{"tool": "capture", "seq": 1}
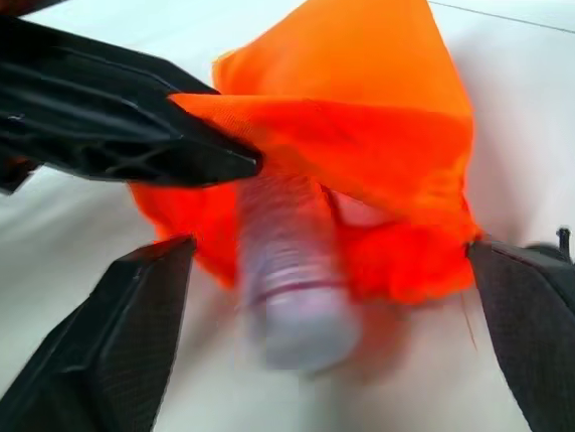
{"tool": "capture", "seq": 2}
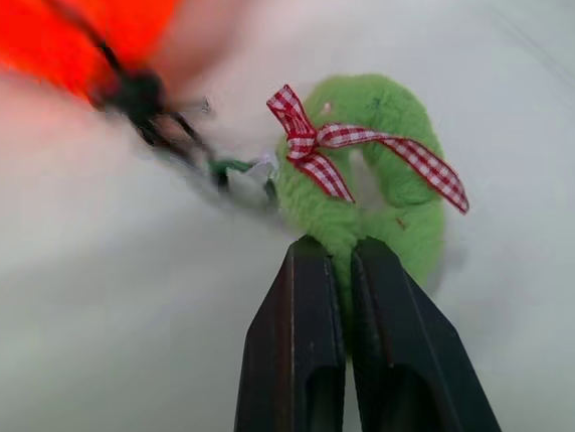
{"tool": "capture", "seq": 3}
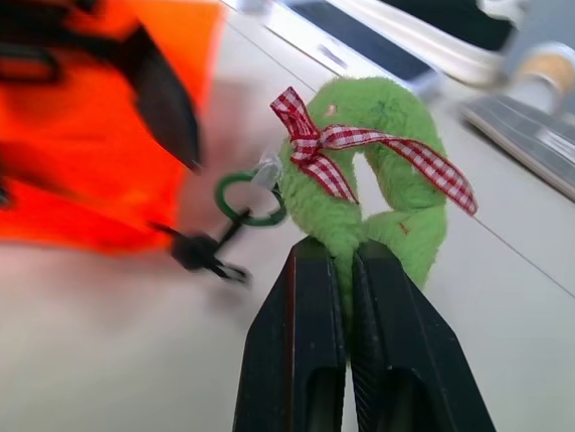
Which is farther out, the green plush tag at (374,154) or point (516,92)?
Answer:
point (516,92)
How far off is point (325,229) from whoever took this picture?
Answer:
9.1 cm
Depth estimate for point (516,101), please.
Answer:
43.8 cm
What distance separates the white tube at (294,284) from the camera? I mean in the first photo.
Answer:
10.6 cm
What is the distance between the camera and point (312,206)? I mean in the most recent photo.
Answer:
9.3 cm
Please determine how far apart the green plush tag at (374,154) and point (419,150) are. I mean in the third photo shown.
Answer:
1.2 cm
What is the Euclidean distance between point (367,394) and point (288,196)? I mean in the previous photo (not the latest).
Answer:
4.7 cm
